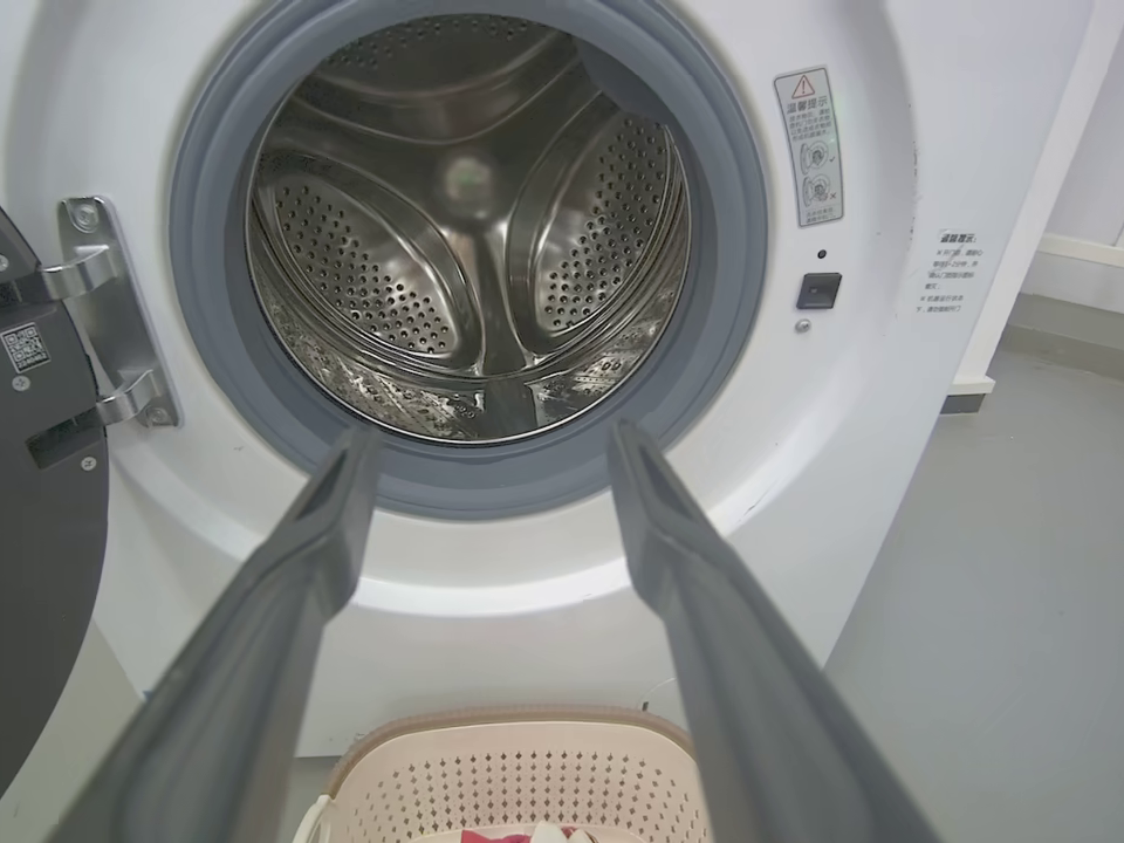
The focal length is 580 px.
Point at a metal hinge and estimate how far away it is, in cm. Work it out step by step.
Position in the image: (89, 282)
Edge pixels: (58, 229), (122, 421)
Apparent size = √((122 − 58)² + (421 − 229)²) = 202 px
Actual size ≈ 11.0 cm
Distance from the camera = focal length × actual size ÷ apparent size = 580 × 11.0 ÷ 202 = 31.6 cm
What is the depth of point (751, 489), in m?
0.41
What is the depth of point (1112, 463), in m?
0.94
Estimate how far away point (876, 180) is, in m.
0.31
